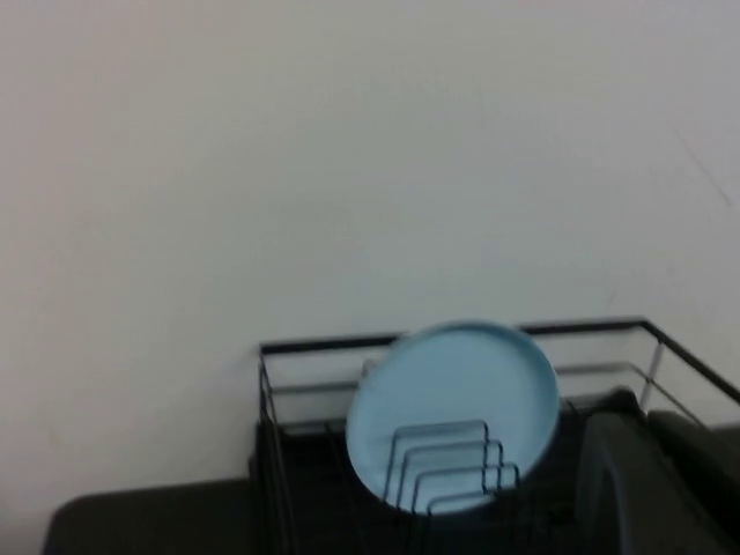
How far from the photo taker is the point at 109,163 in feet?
1.900

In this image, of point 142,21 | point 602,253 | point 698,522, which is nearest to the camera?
point 698,522

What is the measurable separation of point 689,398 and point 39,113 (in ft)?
2.380

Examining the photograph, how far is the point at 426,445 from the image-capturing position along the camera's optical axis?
2.076 ft

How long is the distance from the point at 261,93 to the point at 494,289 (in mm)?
300

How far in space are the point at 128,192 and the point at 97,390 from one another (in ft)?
0.655

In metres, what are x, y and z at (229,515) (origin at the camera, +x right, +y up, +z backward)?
(-0.135, -0.226, -0.695)

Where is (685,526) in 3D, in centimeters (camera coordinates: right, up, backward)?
(3.5, -2.6, -7.7)

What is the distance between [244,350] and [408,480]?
0.654 feet

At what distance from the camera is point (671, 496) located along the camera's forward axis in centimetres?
8.4

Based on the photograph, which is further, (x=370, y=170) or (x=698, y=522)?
(x=370, y=170)

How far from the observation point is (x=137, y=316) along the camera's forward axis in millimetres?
645

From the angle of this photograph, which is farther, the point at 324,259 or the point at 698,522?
the point at 324,259

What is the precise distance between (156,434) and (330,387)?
0.584ft

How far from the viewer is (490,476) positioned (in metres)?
0.651

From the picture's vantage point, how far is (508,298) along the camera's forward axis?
2.352 ft

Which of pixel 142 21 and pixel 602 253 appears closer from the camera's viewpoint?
pixel 142 21

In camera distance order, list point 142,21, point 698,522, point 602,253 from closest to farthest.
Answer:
point 698,522 → point 142,21 → point 602,253

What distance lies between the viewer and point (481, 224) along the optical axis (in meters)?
0.675

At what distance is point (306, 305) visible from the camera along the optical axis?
0.675 meters

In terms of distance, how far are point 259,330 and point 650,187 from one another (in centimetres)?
40.8

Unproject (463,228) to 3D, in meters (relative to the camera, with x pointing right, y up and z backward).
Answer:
(0.093, 0.057, -0.673)

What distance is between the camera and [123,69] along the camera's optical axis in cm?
55.2
